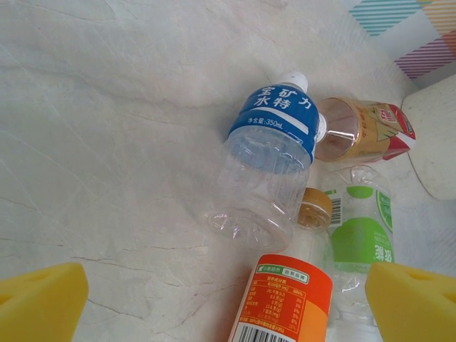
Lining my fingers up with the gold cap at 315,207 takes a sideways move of 7 cm to the right.
